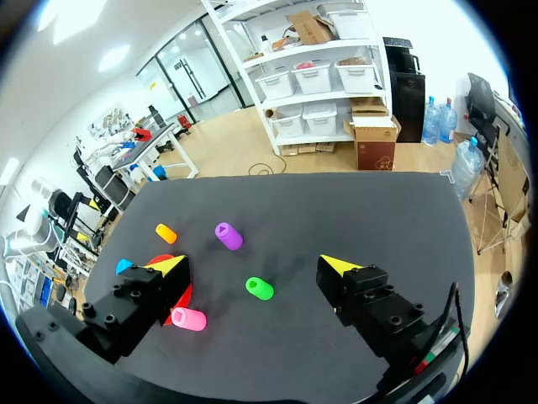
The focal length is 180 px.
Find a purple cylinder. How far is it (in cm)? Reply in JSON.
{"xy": [224, 231], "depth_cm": 31.5}
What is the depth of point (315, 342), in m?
0.180
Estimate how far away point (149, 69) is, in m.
2.693
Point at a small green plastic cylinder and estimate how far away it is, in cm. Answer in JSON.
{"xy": [256, 286], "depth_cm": 22.6}
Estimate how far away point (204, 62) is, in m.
2.767
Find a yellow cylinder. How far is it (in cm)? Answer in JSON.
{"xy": [163, 231], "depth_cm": 40.0}
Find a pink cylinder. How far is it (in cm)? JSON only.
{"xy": [193, 320], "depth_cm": 22.7}
